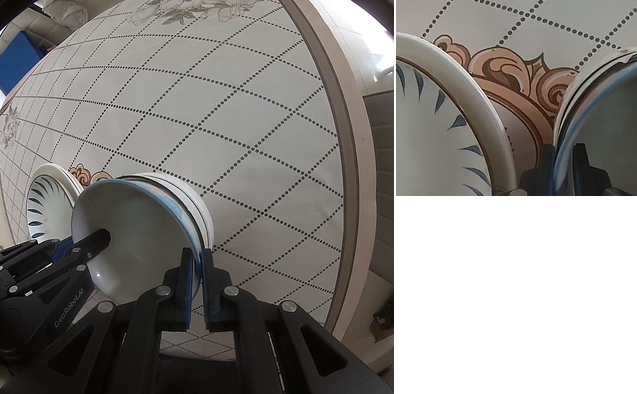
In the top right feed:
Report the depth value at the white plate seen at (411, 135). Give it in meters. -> 0.180 meters
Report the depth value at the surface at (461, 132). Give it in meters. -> 0.164 meters
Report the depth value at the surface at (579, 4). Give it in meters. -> 0.159 meters
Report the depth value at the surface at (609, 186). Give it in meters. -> 0.079 meters
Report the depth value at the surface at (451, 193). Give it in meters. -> 0.184 meters
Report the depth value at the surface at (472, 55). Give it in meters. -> 0.179 meters
